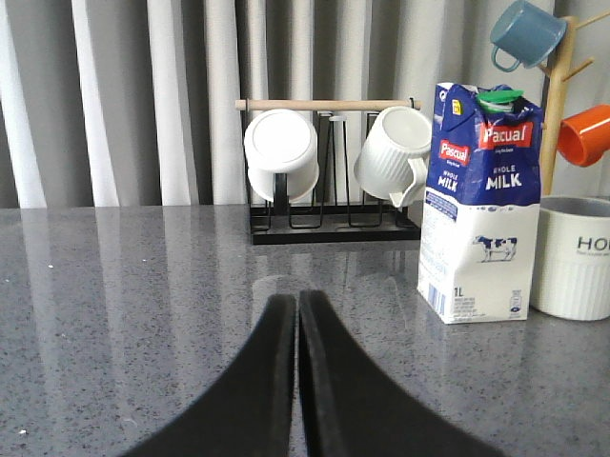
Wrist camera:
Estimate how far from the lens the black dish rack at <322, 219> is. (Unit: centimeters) The black dish rack at <322, 219> sits about 63.0cm away.
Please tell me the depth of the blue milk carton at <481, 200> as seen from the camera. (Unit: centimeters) The camera is 35.9cm from the blue milk carton at <481, 200>.
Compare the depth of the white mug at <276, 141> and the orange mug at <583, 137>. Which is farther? My answer is the orange mug.
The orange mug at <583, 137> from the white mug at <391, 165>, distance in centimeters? I get 30.5cm.
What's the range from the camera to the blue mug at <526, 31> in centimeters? 61.4cm, roughly.
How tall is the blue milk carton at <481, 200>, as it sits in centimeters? I'd say 18.7cm.
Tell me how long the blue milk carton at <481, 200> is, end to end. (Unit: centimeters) About 17.3cm.
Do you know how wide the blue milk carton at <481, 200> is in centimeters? I'd say 9.6cm.
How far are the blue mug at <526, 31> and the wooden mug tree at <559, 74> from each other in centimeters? Around 8.9cm.
